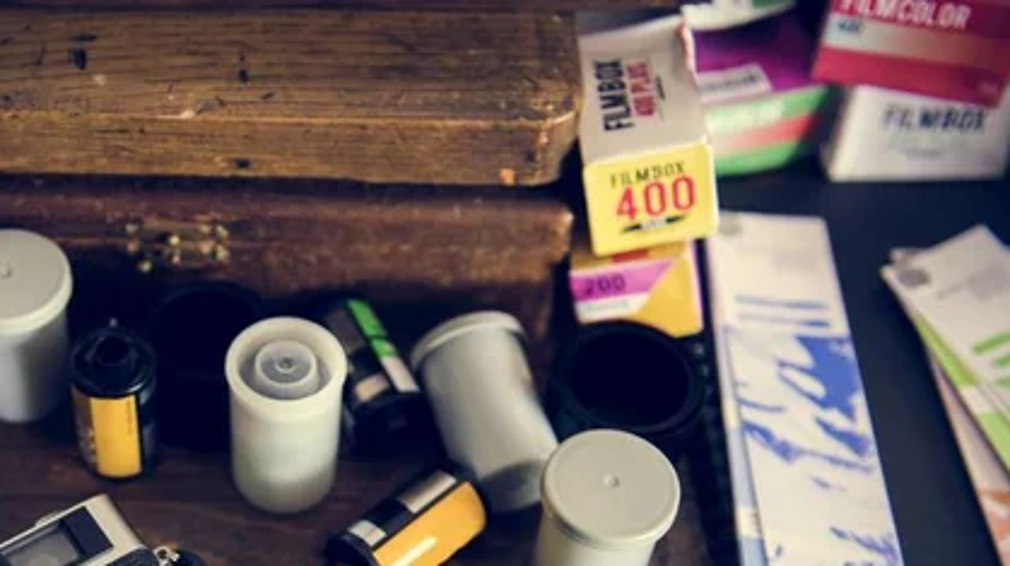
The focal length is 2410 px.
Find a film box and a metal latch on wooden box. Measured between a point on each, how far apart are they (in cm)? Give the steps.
Film box: pixel (644, 140), depth ~ 66.1 cm
Metal latch on wooden box: pixel (177, 244), depth ~ 66.5 cm
Difference across the image ~ 13.1 cm
Depth difference = 66.5 - 66.1 = 0.4 cm
Straight-line distance = sqrt(difference across the image**2 + depth difference**2) = sqrt(13.1**2 + 0.4**2) = 13.1 cm
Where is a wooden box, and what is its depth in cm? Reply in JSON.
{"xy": [160, 242], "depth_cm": 66.5}
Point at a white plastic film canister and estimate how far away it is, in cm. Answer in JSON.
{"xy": [488, 405], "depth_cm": 65.8}
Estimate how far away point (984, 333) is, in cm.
70.3
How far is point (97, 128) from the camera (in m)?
0.640
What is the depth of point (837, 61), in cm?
70.6
